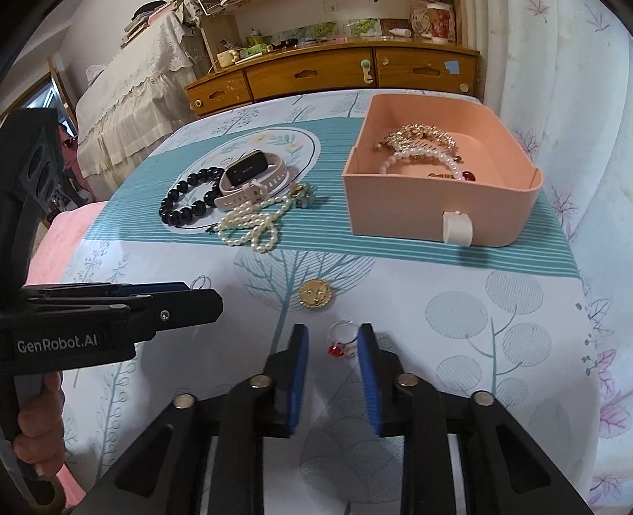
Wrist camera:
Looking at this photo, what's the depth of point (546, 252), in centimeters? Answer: 12.6
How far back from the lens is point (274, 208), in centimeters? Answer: 20.8
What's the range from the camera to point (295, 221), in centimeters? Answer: 19.2
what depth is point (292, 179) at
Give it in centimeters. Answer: 22.9
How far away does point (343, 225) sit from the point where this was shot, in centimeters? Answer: 17.9
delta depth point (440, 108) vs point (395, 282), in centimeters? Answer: 7.7
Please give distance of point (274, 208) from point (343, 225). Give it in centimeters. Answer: 6.4
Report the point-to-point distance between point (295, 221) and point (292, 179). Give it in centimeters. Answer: 6.0
